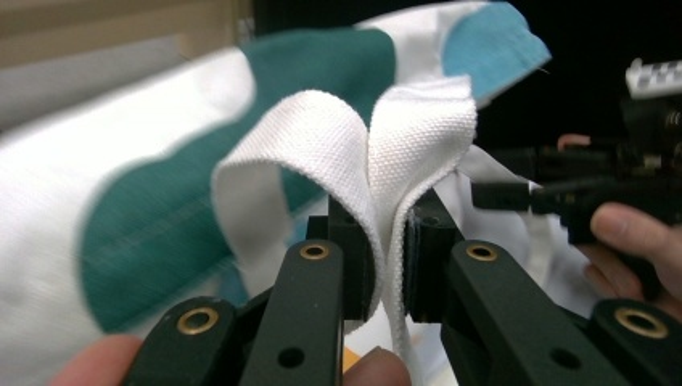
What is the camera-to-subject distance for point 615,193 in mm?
226

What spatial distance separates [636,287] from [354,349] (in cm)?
20.5

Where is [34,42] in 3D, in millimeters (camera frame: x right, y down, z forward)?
(-1048, -516, 1188)

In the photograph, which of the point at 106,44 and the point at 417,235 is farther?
the point at 106,44

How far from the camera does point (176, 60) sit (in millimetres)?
2117

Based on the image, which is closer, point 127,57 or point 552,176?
point 552,176

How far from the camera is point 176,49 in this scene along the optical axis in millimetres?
2208

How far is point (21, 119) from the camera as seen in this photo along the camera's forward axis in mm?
1522

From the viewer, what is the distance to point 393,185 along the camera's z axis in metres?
0.09

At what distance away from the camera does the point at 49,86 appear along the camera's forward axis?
174.5cm

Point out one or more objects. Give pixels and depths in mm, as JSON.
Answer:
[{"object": "folded white strap", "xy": [386, 161], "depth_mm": 93}]

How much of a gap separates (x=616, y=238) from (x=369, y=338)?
0.569 ft

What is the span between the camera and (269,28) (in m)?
1.46

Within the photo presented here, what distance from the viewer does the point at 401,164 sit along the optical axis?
0.09 m

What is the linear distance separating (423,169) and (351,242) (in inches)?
1.16

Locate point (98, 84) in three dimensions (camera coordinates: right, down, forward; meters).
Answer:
(-1.265, -0.569, 1.810)

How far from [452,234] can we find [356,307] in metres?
0.03

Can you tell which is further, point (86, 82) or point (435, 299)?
point (86, 82)
